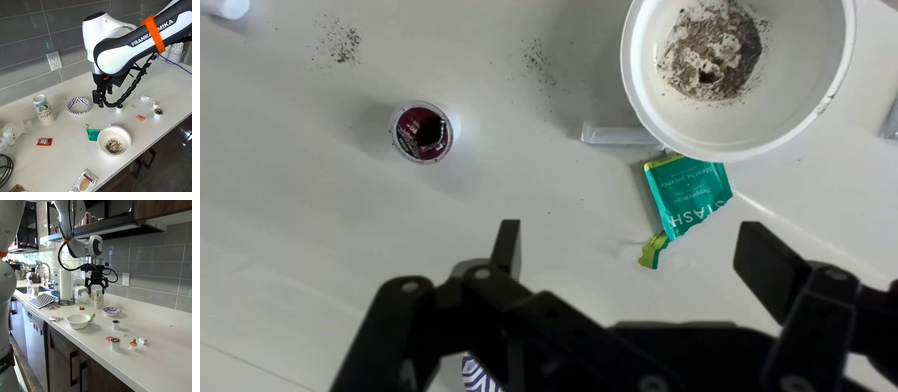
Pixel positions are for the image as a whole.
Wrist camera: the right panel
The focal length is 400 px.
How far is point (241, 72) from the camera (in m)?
0.344
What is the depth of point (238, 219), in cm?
38.7
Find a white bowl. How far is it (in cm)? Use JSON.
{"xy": [800, 71], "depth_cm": 29.7}
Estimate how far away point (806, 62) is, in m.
0.293
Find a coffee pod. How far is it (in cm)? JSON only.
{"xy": [422, 133], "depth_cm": 31.0}
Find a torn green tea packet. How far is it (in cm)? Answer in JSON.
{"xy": [687, 191], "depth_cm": 34.9}
